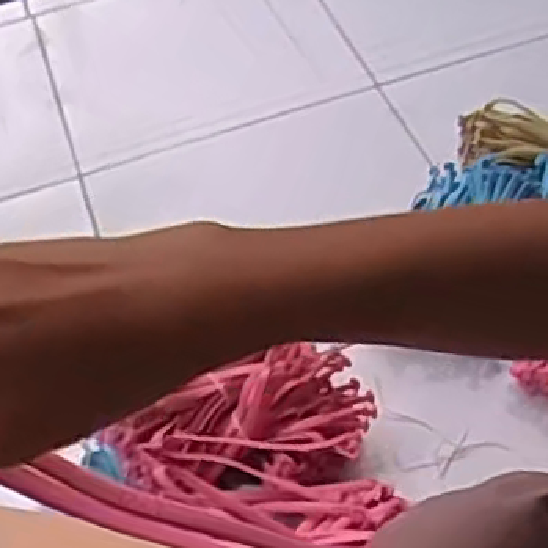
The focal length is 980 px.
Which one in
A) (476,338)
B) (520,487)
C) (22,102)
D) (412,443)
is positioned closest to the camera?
(476,338)

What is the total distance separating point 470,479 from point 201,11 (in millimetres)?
844

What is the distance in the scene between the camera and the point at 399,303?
1.060ft

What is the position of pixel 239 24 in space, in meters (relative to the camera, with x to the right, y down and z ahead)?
(-0.048, -0.358, 1.442)

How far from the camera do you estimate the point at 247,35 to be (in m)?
1.453

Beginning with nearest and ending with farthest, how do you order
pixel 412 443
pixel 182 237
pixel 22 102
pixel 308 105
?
1. pixel 182 237
2. pixel 412 443
3. pixel 308 105
4. pixel 22 102

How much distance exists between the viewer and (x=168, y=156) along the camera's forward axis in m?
1.202

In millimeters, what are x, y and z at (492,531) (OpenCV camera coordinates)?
(92, 109, 404)

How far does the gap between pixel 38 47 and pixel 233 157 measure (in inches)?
15.59

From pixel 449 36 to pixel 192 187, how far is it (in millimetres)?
634

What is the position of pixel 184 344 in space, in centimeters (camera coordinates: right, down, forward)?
(-2.5, 2.0, 27.7)

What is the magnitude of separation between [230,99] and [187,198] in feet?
1.135

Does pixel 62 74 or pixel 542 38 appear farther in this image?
pixel 62 74

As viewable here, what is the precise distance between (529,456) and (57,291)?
2.245ft

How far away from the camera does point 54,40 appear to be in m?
1.467

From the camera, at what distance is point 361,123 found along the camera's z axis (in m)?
1.205

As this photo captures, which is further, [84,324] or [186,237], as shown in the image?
[186,237]

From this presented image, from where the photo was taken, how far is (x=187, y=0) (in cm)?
142.0

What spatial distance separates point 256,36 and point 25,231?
462mm

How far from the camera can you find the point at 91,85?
1.503 meters

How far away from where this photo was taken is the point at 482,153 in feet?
3.523

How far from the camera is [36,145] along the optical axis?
1467 millimetres

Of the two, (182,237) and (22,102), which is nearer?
(182,237)
